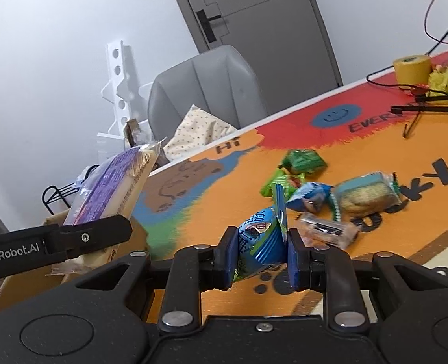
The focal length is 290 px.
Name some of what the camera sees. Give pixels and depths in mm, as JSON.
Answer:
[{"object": "small blue snack packet", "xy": [260, 242], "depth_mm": 130}]

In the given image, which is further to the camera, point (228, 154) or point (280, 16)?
point (280, 16)

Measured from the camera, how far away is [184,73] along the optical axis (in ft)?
3.857

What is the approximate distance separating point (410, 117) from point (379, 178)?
18.6 cm

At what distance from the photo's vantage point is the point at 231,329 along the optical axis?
0.057 meters

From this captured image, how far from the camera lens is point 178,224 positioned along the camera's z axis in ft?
1.422

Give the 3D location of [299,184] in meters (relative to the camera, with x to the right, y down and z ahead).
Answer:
(0.091, 0.003, 0.350)

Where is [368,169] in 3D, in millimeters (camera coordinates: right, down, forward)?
(180, -14, 337)

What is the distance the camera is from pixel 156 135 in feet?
3.815

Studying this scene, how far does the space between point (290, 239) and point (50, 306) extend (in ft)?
0.311

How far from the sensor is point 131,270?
0.085 metres

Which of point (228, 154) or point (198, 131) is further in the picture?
point (198, 131)

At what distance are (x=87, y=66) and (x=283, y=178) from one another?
203.4cm

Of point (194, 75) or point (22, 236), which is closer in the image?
point (22, 236)

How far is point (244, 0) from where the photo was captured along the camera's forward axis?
1.712 meters

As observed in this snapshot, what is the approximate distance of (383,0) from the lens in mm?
960

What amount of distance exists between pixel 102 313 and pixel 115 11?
7.099 feet

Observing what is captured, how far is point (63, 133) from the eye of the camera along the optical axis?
82.15 inches
